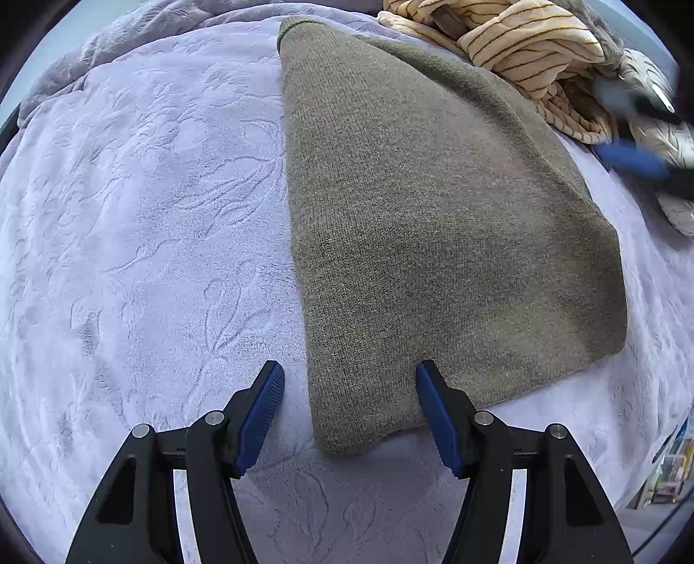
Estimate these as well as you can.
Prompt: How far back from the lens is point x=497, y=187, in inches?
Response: 4.9

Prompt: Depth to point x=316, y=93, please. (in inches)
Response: 4.8

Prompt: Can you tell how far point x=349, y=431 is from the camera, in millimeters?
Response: 104

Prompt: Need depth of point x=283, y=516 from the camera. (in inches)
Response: 3.5

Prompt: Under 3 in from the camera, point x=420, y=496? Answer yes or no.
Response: no

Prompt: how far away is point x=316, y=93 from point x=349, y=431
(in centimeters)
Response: 17.7

